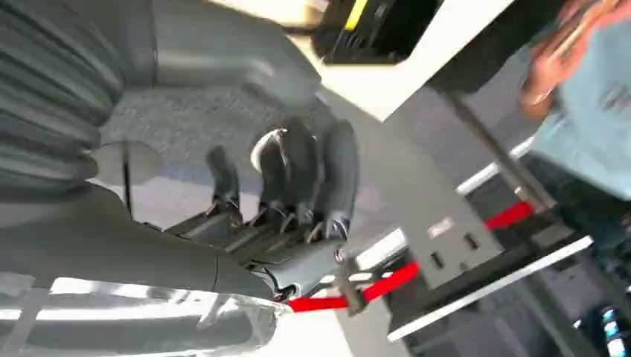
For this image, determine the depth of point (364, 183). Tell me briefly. Maybe 2.50 m.
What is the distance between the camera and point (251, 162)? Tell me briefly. I'd say 1.78 m.
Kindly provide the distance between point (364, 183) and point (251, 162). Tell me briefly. Somewhere around 1.04 m.
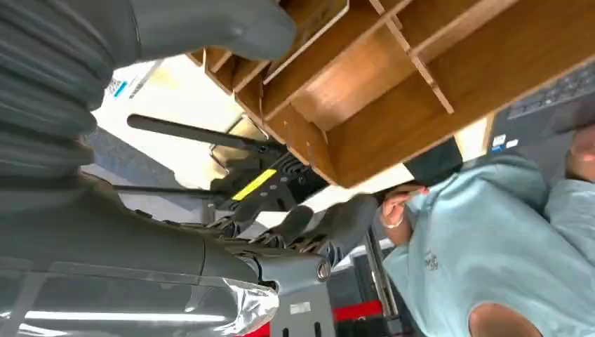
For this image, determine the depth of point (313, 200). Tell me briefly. Maybe 0.55 m.
